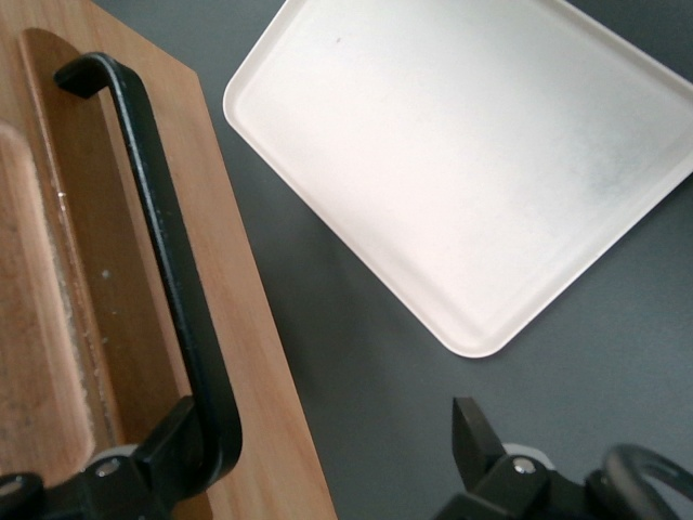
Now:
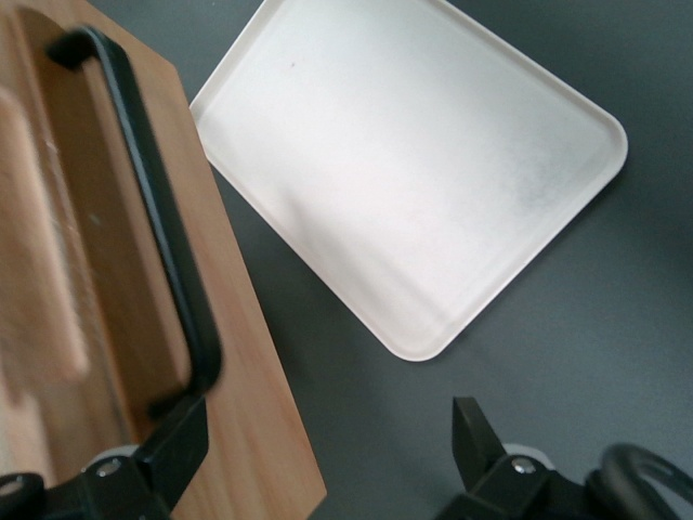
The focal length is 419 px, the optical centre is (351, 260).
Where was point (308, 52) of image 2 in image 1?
[355, 26]
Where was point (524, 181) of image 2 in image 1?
[597, 166]
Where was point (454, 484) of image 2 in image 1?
hidden
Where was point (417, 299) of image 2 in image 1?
[474, 292]
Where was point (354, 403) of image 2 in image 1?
[404, 400]
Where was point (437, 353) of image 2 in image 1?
[498, 349]
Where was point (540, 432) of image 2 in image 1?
[609, 435]
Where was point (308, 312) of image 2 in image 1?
[354, 304]
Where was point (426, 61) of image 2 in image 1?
[487, 34]
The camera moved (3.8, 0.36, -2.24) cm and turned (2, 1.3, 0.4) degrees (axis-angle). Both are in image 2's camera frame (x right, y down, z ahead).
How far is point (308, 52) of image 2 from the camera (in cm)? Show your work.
In image 1: (355, 26)
Lens distortion: small
Without the rotation = (355, 26) rotated by (-2, -1.3, -0.4) degrees = (344, 45)
Disparity in x = 344 - 308 = 36 px
Pixels from centre = 344 - 351 = -7 px
Depth = (focal length * move right - pixels from centre * move ahead) / disparity = (419 * 3.8 - (-7) * (-2.24)) / 36 = (1592.2 - 15.68) / 36 = 1576.52 / 36 = 43.8 cm
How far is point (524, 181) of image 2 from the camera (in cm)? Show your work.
In image 1: (597, 166)
Lens distortion: small
Without the rotation = (597, 166) rotated by (-2, -1.3, -0.4) degrees = (582, 181)
Disparity in x = 582 - 524 = 58 px
Pixels from centre = 582 - 351 = 231 px
Depth = (focal length * move right - pixels from centre * move ahead) / disparity = (419 * 3.8 - 231 * (-2.24)) / 58 = (1592.2 - (-517.44)) / 58 = 2109.64 / 58 = 36.4 cm
